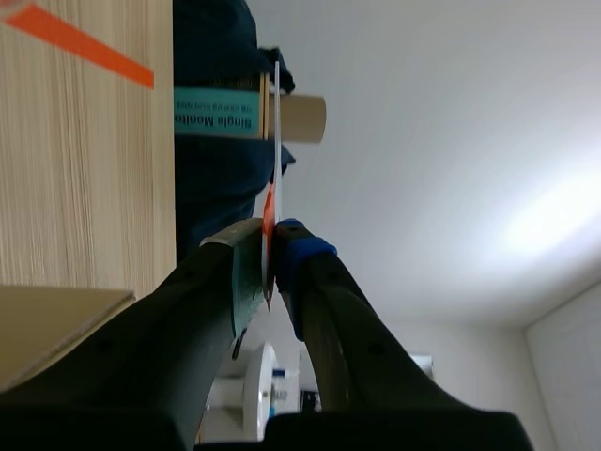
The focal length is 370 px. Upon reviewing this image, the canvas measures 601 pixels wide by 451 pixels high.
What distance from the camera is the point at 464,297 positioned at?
2069 millimetres

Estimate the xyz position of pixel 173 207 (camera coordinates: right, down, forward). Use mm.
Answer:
(-173, -21, 477)

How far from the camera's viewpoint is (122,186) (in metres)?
0.35

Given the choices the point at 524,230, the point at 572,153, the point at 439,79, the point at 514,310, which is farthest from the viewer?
the point at 514,310

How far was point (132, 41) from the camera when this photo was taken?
0.35 meters

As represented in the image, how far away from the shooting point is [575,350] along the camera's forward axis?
1.95 m

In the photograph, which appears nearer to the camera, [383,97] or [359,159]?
[383,97]

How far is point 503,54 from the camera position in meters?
0.93

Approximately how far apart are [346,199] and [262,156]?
0.91 meters

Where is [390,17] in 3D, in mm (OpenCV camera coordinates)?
(202, -497, 877)

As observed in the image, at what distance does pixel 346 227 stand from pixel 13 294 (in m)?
1.47

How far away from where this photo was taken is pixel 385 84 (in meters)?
1.02

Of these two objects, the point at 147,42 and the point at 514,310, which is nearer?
the point at 147,42

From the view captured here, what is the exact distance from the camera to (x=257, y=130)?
547 mm

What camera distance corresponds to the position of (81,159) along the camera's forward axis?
28.3 cm

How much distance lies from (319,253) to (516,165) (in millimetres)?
1336

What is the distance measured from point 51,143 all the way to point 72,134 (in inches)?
0.97

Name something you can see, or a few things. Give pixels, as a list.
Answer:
- paddle [277,123]
